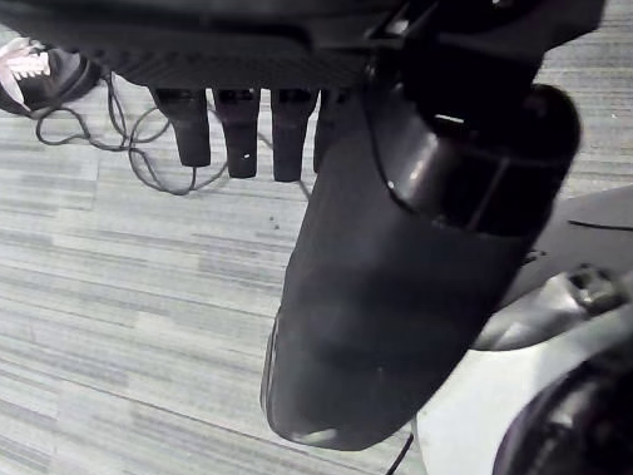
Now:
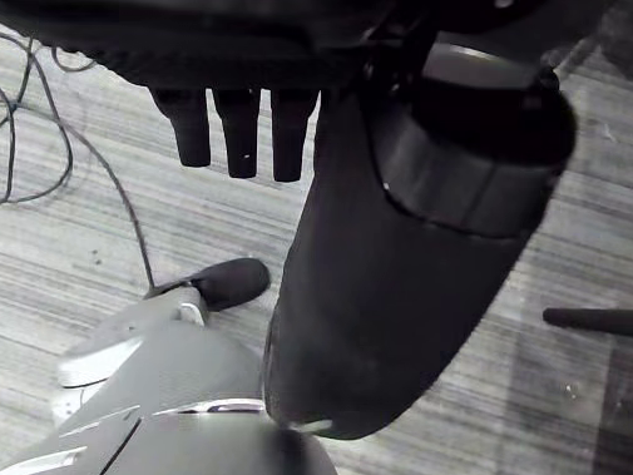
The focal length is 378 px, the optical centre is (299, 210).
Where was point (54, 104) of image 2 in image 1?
hidden
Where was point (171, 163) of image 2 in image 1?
hidden
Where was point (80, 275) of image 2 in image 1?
[264, 241]
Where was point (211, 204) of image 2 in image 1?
hidden
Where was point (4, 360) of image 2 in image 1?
[219, 325]
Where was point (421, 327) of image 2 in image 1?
on the gripper
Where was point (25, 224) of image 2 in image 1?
[208, 206]
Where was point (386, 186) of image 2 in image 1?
on the gripper
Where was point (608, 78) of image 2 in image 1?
out of view
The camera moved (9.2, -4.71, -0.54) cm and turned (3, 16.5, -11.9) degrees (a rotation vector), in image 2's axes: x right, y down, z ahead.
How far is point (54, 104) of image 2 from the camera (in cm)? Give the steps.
Match in image 1: hidden, so can't triangulate
Depth by eye ~ 61.7 cm
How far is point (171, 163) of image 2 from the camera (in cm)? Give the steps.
Match in image 1: hidden, so can't triangulate
Depth by eye ~ 61.0 cm
